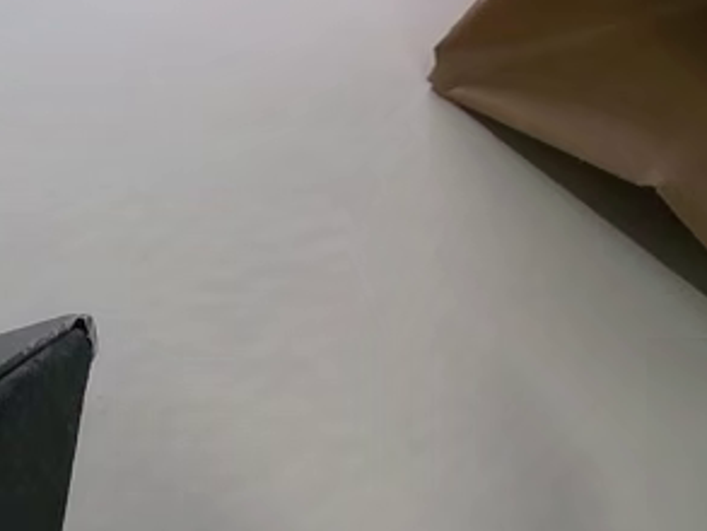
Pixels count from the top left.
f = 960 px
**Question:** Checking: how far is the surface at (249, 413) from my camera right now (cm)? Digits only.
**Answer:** 15.3

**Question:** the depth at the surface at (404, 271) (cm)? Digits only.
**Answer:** 17.9

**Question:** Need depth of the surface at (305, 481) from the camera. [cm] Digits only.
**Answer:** 14.8

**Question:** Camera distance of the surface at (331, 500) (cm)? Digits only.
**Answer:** 14.7

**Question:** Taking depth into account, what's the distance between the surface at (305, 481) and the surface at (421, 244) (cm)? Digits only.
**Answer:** 5.6

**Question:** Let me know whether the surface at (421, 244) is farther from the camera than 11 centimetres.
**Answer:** Yes

